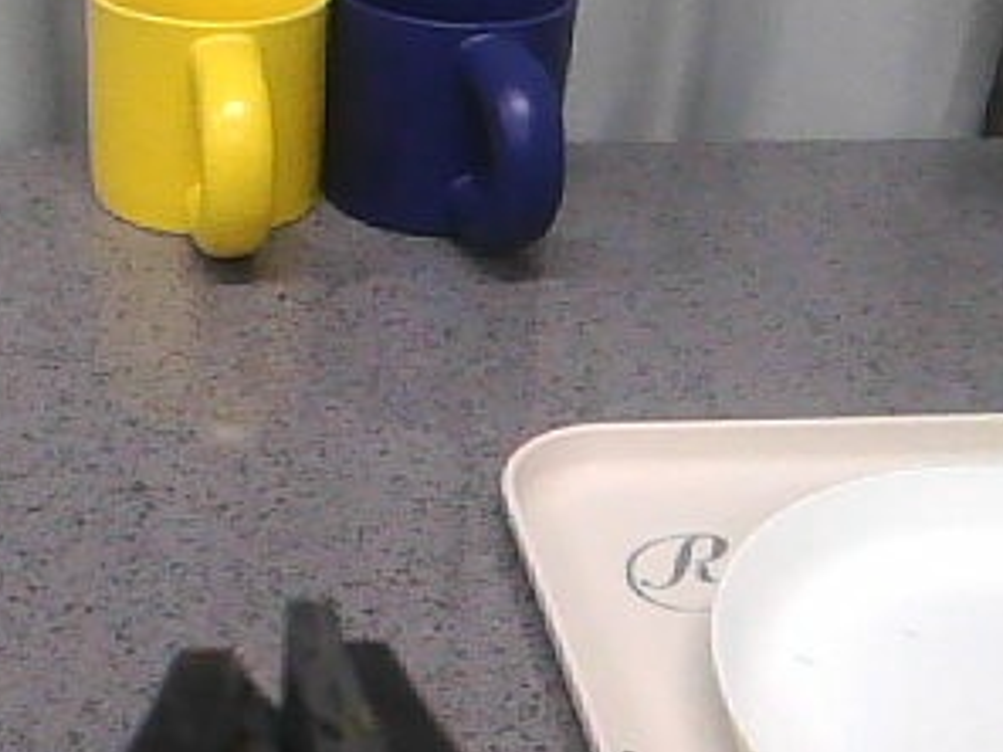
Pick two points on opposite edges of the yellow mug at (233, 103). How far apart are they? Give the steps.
Actual span: about 8.4 cm
Endpoints: (89, 103), (323, 103)
Span in the image = 323 - 89 = 234 px
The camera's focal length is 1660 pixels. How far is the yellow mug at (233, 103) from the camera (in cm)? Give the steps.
Distance = focal length * actual span / span in the image = 1660 * 8.4 / 234 = 59.6 cm
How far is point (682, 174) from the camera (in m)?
0.66
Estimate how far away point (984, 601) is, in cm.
42.1
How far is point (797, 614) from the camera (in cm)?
40.9
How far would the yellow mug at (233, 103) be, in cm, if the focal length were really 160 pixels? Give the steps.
Distance = focal length * actual span / span in the image = 160 * 8.4 / 234 = 5.7 cm
